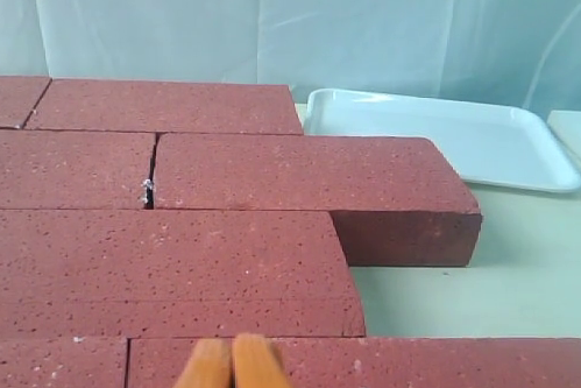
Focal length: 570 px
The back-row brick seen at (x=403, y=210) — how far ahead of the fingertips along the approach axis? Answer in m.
Something like 0.275 meters.

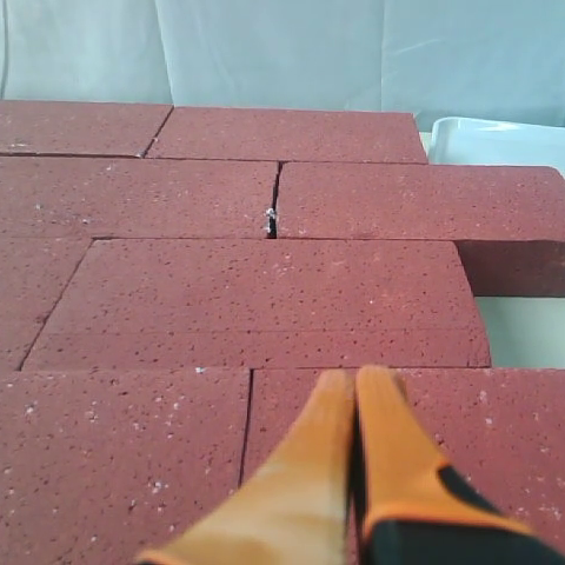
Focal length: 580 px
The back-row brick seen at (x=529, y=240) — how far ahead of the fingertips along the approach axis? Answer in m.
Something like 0.275 meters.

